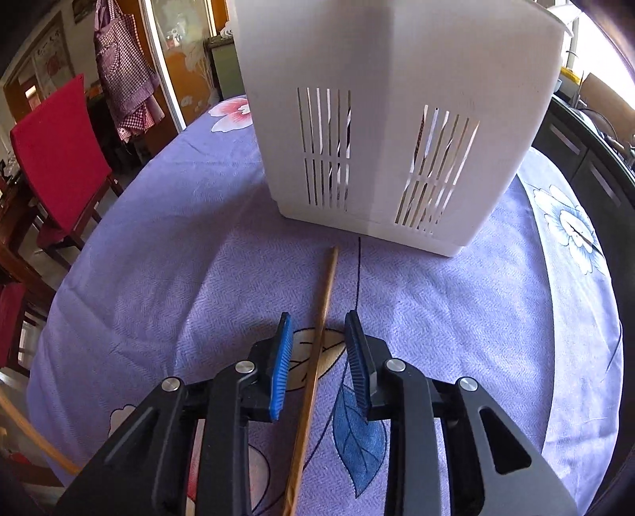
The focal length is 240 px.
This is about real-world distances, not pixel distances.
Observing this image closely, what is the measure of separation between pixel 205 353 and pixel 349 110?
5.58 inches

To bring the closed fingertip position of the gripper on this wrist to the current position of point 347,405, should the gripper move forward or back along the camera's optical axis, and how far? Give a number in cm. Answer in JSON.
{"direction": "back", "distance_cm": 2.3}

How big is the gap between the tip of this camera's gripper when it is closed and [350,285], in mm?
32

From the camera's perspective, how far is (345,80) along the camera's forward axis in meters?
0.076

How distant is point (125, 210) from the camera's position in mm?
197

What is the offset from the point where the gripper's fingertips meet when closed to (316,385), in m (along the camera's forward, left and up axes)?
(-0.018, 0.001, -0.025)

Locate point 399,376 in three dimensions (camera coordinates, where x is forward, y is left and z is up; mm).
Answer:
(70, -27, -37)

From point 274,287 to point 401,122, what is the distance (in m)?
0.110

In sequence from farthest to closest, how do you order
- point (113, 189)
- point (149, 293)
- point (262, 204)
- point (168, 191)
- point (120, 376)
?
point (113, 189) → point (168, 191) → point (262, 204) → point (149, 293) → point (120, 376)

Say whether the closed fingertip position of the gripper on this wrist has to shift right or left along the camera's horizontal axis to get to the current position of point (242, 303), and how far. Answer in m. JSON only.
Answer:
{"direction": "left", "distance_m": 0.044}

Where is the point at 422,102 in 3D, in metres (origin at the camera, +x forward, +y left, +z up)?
(0.072, -0.041, 0.061)

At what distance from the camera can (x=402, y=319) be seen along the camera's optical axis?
0.128 m

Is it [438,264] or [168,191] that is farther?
[168,191]

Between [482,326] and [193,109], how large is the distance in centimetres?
141.8

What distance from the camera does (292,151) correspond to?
4.63 inches

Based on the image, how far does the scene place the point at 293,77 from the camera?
80 millimetres

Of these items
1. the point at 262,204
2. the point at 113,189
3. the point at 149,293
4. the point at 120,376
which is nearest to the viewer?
the point at 120,376

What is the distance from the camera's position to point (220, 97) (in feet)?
4.275

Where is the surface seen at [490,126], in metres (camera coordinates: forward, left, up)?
(0.067, -0.069, 0.053)

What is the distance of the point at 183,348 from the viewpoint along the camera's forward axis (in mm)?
123

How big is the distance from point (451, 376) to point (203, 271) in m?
0.164

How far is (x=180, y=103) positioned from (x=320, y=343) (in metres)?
1.265

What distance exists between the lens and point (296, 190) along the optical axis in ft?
0.469

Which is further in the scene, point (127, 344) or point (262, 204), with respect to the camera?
point (262, 204)

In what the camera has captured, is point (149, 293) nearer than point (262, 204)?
Yes

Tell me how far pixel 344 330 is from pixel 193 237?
0.127 meters

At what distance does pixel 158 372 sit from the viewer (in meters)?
0.114
